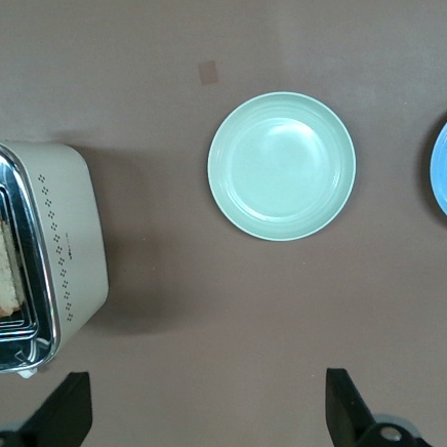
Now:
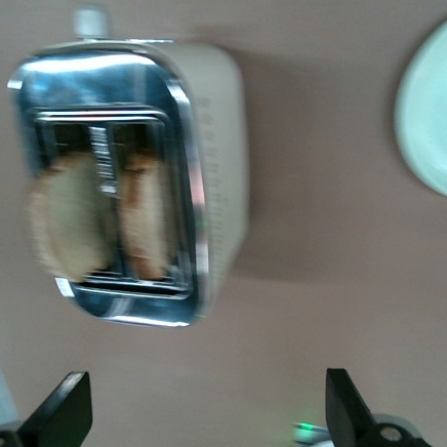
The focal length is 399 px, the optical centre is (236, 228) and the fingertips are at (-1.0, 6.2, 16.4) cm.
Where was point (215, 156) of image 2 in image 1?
[53, 217]
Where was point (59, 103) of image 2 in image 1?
out of view
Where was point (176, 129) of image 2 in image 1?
[15, 196]
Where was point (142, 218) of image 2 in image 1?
out of view
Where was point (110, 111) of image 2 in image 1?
out of view
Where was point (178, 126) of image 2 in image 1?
[17, 194]
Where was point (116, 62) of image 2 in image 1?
out of view
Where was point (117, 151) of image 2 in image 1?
out of view
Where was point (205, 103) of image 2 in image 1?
[39, 177]
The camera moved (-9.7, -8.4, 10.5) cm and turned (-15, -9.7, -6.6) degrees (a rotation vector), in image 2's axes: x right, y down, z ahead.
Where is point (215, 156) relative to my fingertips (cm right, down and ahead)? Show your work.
Same point in image 1: (53, 217)
Lens distortion: small
With the camera's turn undone = (53, 217) rotated by (15, 9.7, 6.6) degrees = (132, 96)
Shift in x = 132 - 215 = -83 px
Pixels from centre = 132 - 236 = -104 px
Depth = (focal length · move right - pixels from centre · move ahead) / shift = (399 · (-9.7) - (-104) · 10.5) / (-83) = (-3870.3 - (-1092)) / (-83) = -2778.3 / (-83) = 33.5 cm
Right of the camera = (x - centre x) · depth / focal length = (215 - 236) · 33.5 / 399 = -1.8 cm
Down from the camera = (y - centre y) · depth / focal length = (156 - 228) · 33.5 / 399 = -6.0 cm
Offset = (right, down, depth) - fingertips = (-1.8, -6.0, 33.5) - (-1.0, 6.2, 16.4) = (-0.8, -12.2, 17.1) cm
Would closing now pinch that exact spot? no
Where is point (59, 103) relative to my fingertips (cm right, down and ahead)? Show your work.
Same point in image 1: out of view, so can't triangulate
Estimated depth ≈ 29.8 cm
Right of the camera ≈ -13.3 cm
Down from the camera ≈ -9.5 cm
Offset = (right, down, depth) - fingertips = (-13.3, -9.5, 29.8) - (-1.0, 6.2, 16.4) = (-12.3, -15.7, 13.4) cm
Would closing now pinch that exact spot? no
